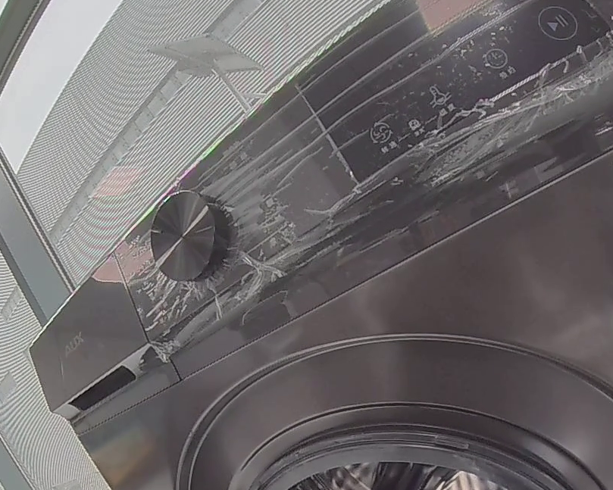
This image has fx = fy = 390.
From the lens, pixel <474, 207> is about 21 centimetres away.
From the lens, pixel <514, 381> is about 21 centimetres away.
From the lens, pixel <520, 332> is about 21 centimetres away.
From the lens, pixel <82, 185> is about 119 centimetres away.
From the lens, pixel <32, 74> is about 122 centimetres away.
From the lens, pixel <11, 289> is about 141 centimetres away.
